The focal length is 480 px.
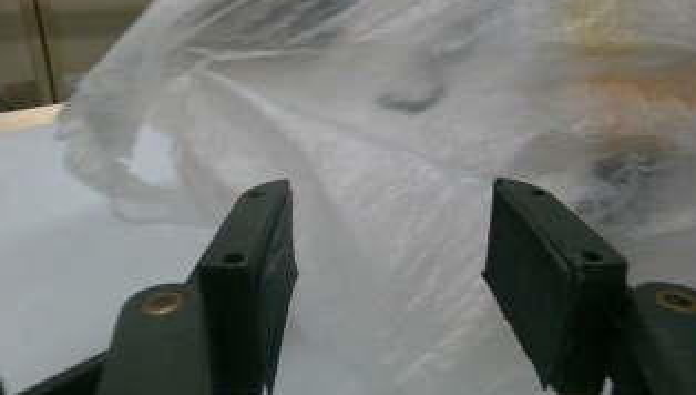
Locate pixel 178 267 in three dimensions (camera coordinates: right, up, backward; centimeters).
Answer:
(-9.3, -3.8, -26.3)

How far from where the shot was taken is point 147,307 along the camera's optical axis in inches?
2.59

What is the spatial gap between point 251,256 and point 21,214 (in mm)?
268

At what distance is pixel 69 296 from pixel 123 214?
66mm

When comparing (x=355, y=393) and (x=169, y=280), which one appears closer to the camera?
(x=355, y=393)

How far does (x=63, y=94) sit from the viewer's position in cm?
142.2

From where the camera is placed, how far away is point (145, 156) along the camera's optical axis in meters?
0.341

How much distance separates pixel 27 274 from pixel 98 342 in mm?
60

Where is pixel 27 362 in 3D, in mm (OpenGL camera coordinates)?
(-137, -70, -205)

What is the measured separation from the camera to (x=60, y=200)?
0.951ft

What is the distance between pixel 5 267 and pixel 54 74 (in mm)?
1372

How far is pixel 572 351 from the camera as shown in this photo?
78mm

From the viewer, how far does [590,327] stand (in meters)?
0.077

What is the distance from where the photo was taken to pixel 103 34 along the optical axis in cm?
141.5

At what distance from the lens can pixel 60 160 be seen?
1.059 ft

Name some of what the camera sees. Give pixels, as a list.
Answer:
- bag (431, 120)

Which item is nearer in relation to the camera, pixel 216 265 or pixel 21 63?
pixel 216 265

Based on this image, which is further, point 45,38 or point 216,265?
point 45,38
